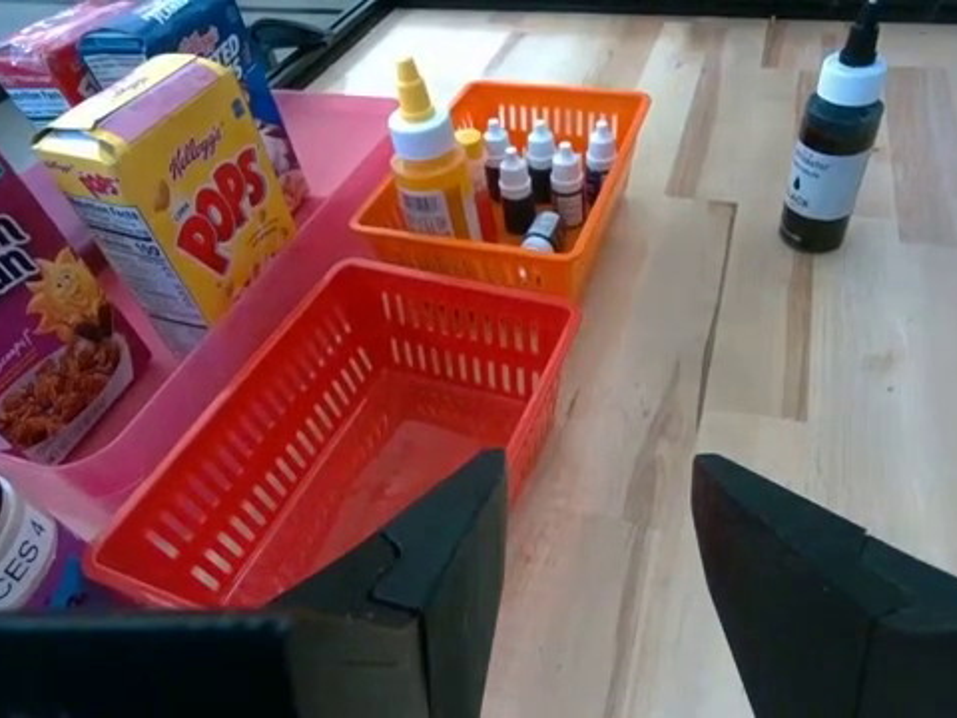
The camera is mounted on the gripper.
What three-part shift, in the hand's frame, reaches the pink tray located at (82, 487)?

Left 6 in, down 2 in, forward 3 in

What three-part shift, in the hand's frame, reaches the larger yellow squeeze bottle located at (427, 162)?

Left 2 in, up 2 in, forward 8 in

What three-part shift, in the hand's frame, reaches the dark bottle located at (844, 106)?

Right 5 in, up 3 in, forward 9 in

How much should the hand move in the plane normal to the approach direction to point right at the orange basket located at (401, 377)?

Left 3 in, down 2 in

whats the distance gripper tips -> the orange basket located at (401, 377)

8 in

